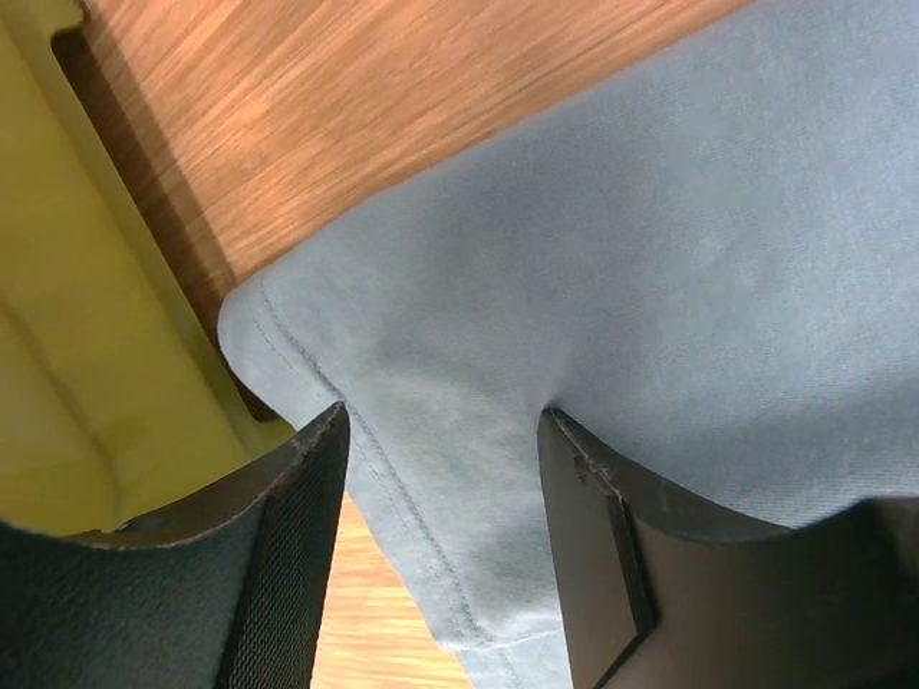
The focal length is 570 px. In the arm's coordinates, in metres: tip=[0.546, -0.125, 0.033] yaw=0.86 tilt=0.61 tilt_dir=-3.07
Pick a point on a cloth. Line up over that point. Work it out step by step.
Cloth: at (675, 259)
Spot straight below the gripper: (461, 402)
Offset right in the image ≈ 0.048 m
Offset up in the image ≈ 0.047 m
Image right, in the arm's axes = (cos(yaw), sin(yaw)) = (cos(0.86), sin(0.86)) = (0.652, 0.758)
Image up, in the arm's axes = (-sin(yaw), cos(yaw)) = (-0.758, 0.652)
Move = offset right * image right + offset up * image up = 0.048 * (0.652, 0.758) + 0.047 * (-0.758, 0.652) = (-0.004, 0.067) m
Goal = tip + move = (0.546, -0.125) + (-0.004, 0.067) = (0.542, -0.058) m
Distance to move = sqrt((-0.004)^2 + 0.067^2) = 0.067 m
Lined up before the move (within 0.02 m)? 0.067 >= 0.02, so no
